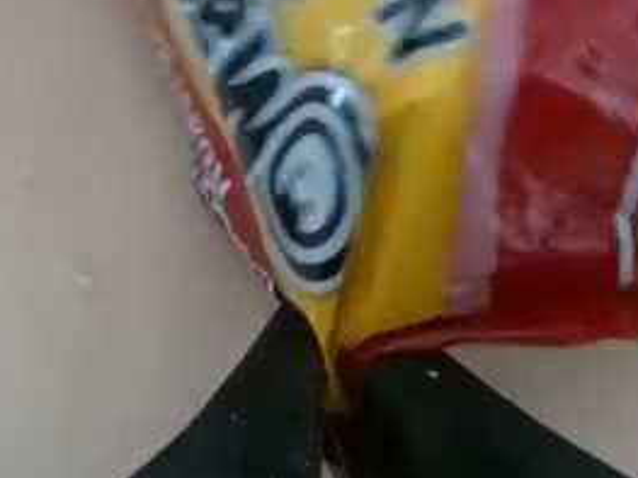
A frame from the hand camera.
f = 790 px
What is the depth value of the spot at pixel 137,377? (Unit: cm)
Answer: About 11.9 cm.
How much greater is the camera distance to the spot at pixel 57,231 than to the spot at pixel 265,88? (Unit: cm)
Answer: The spot at pixel 57,231 is 2.9 cm farther back.
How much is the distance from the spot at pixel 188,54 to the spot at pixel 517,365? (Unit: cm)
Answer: Close to 7.0 cm.
